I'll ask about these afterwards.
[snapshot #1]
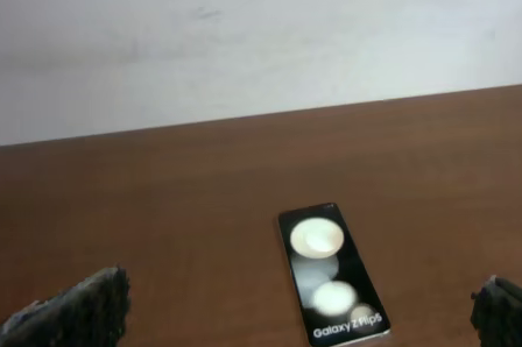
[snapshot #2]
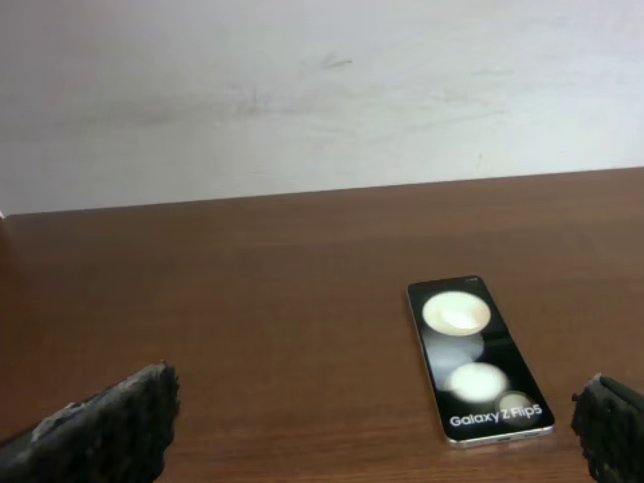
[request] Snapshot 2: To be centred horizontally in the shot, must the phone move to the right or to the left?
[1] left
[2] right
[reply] 1
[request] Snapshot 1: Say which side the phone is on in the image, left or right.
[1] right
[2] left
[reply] 1
